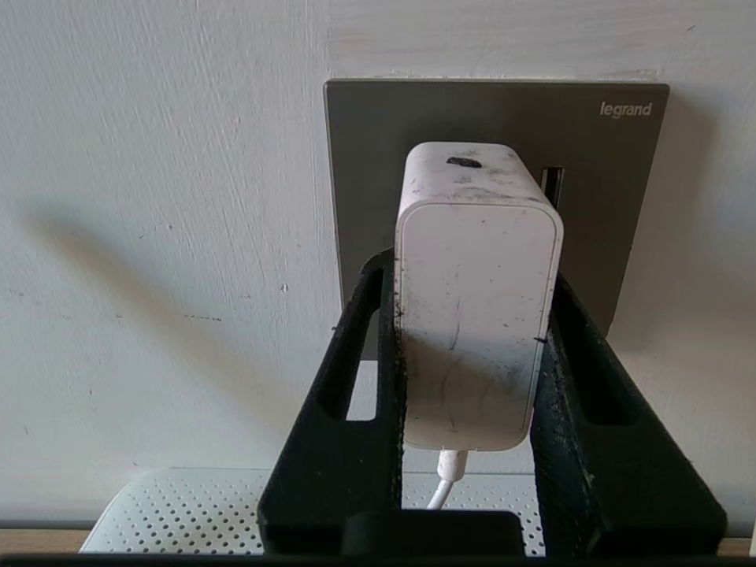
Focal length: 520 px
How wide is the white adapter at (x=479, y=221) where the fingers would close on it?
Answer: 2.9 cm
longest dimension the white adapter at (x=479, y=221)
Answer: 7.0 cm
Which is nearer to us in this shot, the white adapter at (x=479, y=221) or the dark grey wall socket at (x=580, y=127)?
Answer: the white adapter
